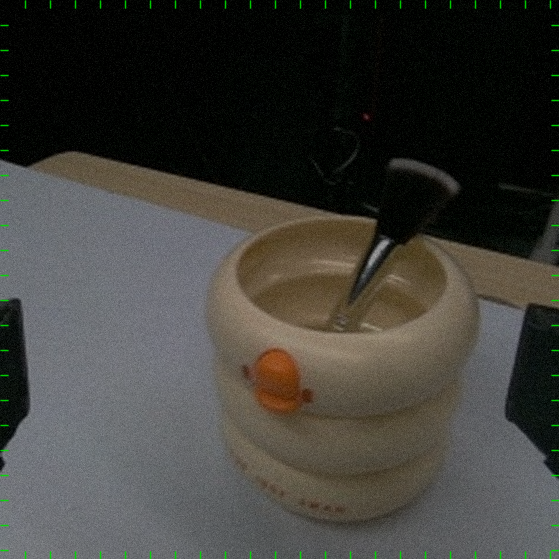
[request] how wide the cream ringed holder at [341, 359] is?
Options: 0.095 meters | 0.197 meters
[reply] 0.095 meters
